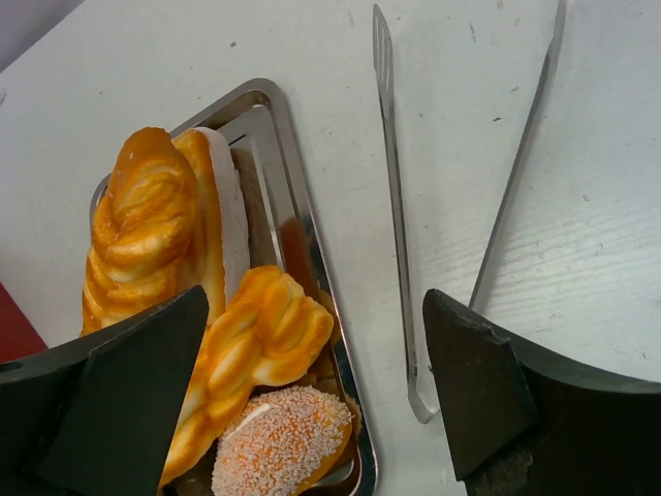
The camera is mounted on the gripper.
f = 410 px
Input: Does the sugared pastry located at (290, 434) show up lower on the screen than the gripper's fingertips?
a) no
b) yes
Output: b
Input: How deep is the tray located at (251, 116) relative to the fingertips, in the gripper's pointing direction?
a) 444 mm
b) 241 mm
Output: b
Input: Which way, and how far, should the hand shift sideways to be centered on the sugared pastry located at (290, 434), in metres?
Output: left 0.018 m
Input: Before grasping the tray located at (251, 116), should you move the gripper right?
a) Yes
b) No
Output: b
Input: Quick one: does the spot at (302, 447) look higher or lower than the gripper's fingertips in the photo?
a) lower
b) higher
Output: a
